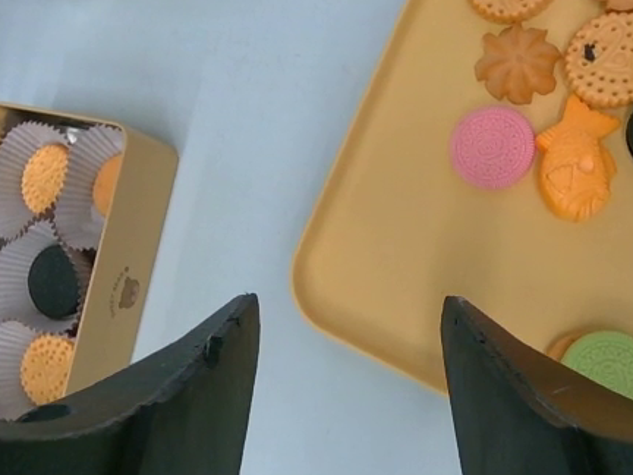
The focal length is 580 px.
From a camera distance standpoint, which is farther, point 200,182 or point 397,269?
point 200,182

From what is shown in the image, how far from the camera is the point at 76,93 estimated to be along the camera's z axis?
0.41 m

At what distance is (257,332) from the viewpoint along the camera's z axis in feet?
0.48

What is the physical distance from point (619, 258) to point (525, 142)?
0.07 meters

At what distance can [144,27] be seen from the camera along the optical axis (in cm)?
39.3

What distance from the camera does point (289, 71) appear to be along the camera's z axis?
0.35 metres

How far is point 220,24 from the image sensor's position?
0.37 m

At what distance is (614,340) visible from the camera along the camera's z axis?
25.2 cm

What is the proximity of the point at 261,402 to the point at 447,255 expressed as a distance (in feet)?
0.44

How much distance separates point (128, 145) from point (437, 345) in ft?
0.66

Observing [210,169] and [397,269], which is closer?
[397,269]

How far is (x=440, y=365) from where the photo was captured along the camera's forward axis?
293 millimetres

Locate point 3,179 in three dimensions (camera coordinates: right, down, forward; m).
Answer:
(-0.205, -0.038, 0.389)

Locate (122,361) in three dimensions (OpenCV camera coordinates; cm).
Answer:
(-11.9, 7.6, 35.8)

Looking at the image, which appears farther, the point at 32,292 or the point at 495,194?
the point at 32,292

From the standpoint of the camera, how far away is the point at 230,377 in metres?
0.12

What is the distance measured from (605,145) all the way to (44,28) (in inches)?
15.23

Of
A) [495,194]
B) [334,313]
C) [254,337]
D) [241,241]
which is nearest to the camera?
[254,337]

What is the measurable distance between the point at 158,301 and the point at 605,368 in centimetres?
25.6

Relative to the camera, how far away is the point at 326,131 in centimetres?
33.6

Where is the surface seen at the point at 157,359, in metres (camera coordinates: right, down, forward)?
(-0.028, 0.021, 0.101)

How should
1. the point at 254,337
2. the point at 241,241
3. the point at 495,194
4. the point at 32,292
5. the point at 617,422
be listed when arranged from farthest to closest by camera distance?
the point at 32,292, the point at 241,241, the point at 495,194, the point at 254,337, the point at 617,422

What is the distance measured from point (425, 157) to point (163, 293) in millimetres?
182
